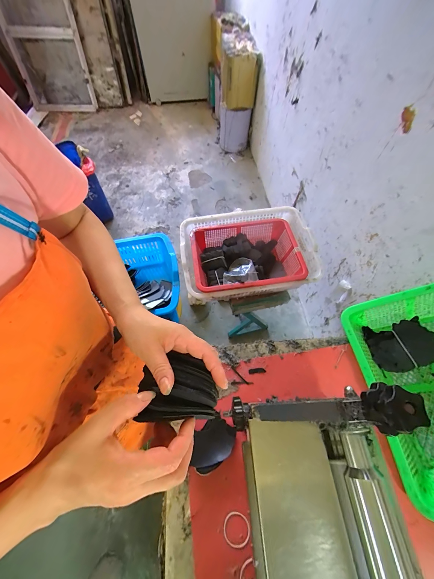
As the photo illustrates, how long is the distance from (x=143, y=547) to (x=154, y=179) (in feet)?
7.34

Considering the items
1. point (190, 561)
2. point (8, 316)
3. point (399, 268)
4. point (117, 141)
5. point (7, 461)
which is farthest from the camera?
point (117, 141)

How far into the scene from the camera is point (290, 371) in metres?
0.52

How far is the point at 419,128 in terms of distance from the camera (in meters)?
0.52

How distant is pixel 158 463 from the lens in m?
0.19

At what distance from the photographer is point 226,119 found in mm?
1963

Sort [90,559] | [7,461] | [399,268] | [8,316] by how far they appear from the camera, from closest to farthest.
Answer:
[8,316] → [7,461] → [399,268] → [90,559]

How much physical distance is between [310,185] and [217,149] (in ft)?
4.52

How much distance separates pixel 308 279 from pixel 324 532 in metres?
0.62

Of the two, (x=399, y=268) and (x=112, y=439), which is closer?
(x=112, y=439)

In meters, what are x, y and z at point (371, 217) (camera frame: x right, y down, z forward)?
(0.507, -0.238, 0.722)

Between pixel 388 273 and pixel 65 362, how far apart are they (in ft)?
2.74

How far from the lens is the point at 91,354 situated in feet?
0.87

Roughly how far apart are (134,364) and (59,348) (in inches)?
8.78

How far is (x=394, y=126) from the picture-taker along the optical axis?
1.916 ft

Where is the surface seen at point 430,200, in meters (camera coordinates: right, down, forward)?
(0.526, -0.219, 0.543)

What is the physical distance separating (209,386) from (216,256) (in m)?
0.65

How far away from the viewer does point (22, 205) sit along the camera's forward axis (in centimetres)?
18.4

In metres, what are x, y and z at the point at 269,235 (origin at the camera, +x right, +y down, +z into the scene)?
(0.224, -0.230, 0.930)

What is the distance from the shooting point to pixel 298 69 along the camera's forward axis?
1.03 meters

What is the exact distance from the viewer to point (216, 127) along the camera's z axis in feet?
7.38

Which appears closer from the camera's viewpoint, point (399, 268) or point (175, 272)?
point (399, 268)

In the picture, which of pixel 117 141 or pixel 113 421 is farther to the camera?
pixel 117 141
